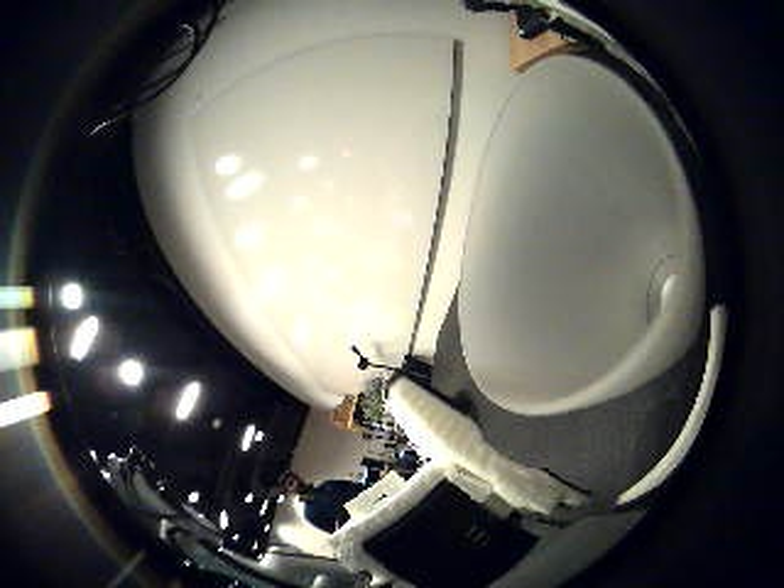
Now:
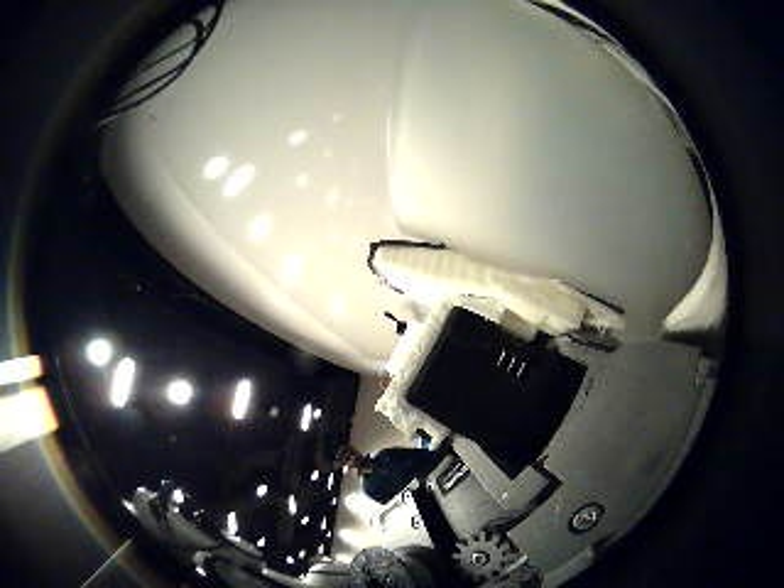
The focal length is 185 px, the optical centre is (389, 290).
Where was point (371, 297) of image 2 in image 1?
[340, 330]
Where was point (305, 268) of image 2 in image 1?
[289, 291]
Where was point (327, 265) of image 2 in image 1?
[311, 294]
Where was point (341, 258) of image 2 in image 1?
[326, 292]
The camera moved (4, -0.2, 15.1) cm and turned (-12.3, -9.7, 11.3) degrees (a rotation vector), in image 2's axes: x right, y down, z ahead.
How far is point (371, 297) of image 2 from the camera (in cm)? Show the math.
In image 1: (340, 330)
Lens distortion: small
With the camera's turn undone = (340, 330) rotated by (12.3, 9.7, -11.3) degrees = (378, 295)
Shift in x = 378 - 371 = 7 px, too small to triangulate
Depth ≈ 114.6 cm
